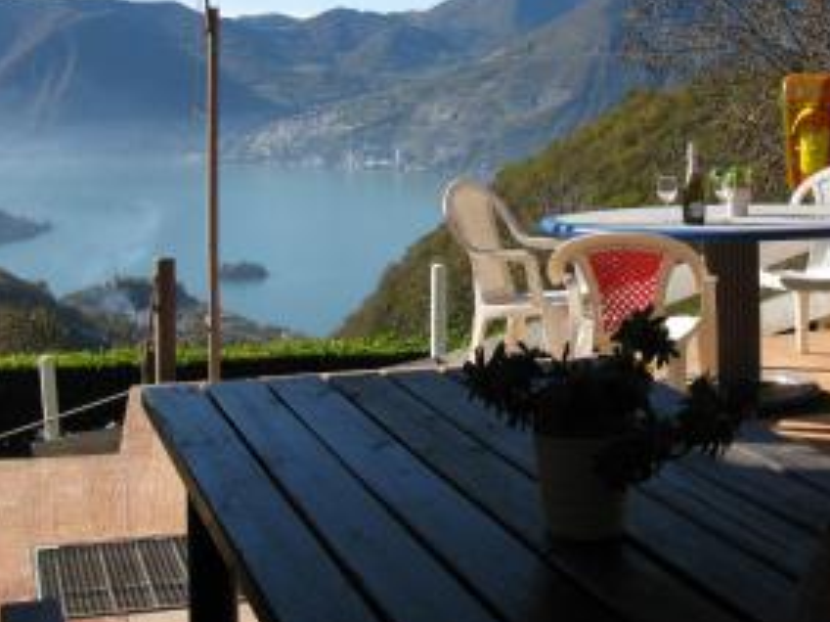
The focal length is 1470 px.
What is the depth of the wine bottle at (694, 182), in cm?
536.3
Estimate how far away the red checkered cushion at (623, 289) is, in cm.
491.0
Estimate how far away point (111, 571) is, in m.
3.749
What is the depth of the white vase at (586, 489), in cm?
180.1
